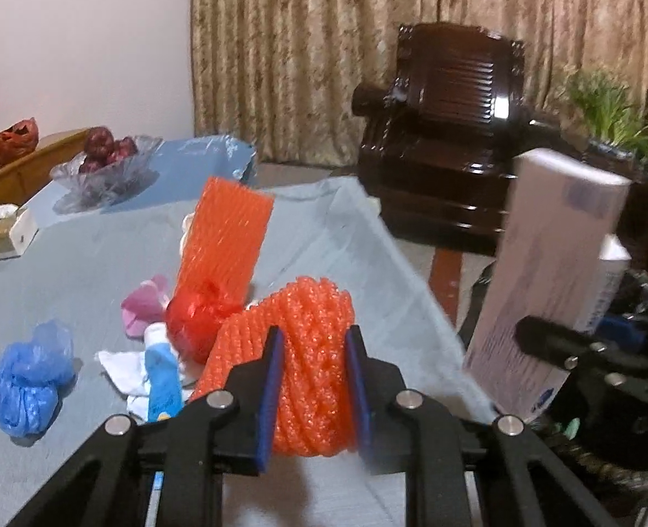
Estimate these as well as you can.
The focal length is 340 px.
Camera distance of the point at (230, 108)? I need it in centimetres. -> Roughly 222 centimeters
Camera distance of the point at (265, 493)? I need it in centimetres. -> Roughly 18 centimeters
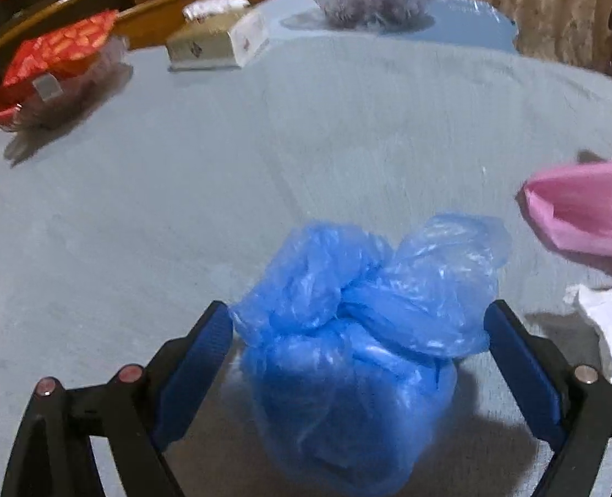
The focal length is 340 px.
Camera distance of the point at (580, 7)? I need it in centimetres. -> Roughly 101 centimeters
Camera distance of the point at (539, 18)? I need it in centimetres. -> Roughly 126 centimeters
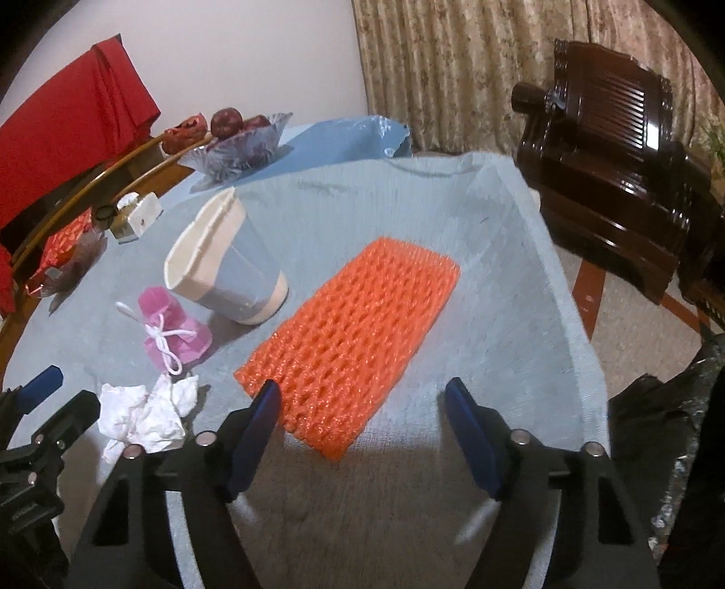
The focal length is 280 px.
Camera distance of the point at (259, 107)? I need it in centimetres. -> Roughly 135 centimeters
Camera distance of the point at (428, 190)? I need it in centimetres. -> Roughly 25 centimeters
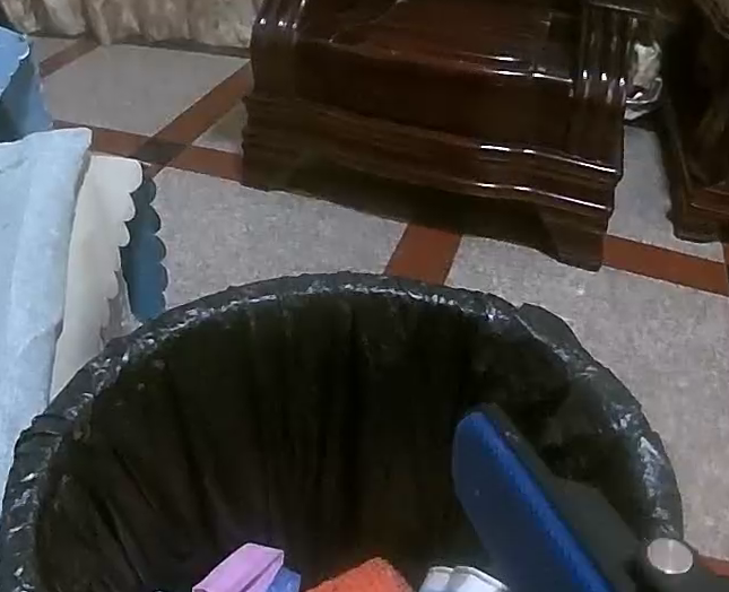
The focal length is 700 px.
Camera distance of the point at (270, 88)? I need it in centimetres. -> Roughly 137 centimeters
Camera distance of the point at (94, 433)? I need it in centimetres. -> Roughly 35 centimeters
